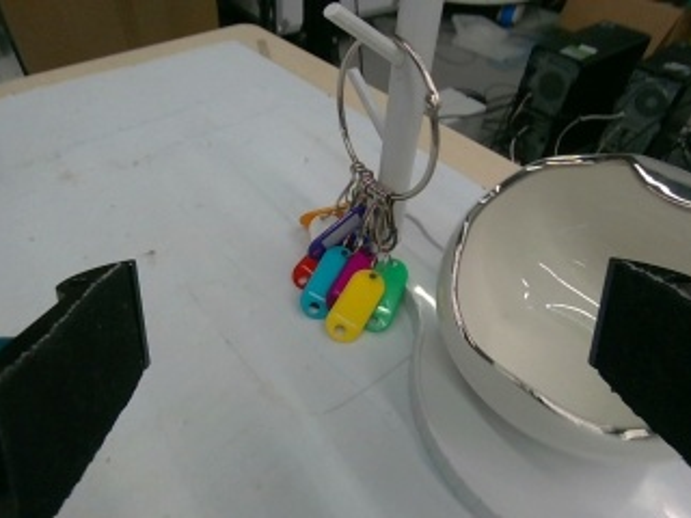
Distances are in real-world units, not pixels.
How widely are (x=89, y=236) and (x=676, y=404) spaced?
13.33 inches

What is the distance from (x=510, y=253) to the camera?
9.71 inches

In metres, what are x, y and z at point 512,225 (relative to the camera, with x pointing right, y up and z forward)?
(0.083, 0.017, 0.240)

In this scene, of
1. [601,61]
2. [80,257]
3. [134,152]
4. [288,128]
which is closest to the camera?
[80,257]

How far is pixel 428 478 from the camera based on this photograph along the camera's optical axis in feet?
0.728

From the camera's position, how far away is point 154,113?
446 millimetres

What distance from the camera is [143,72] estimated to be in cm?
51.1

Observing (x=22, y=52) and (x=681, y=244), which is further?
(x=22, y=52)

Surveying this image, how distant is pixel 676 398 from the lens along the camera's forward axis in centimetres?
7.6

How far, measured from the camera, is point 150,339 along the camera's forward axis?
262 mm

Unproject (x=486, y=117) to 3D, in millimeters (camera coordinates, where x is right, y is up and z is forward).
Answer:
(516, 520, 1755)

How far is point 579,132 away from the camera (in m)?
1.546

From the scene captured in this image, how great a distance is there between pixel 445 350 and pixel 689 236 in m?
0.120

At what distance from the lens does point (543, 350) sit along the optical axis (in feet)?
0.817

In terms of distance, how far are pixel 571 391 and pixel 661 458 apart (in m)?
0.056

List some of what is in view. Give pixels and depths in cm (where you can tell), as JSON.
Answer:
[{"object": "glossy white bowl", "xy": [551, 292], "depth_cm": 25.6}, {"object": "large metal ring", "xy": [389, 119]}]

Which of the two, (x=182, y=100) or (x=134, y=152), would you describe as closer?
(x=134, y=152)

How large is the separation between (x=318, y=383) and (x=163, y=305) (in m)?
0.108
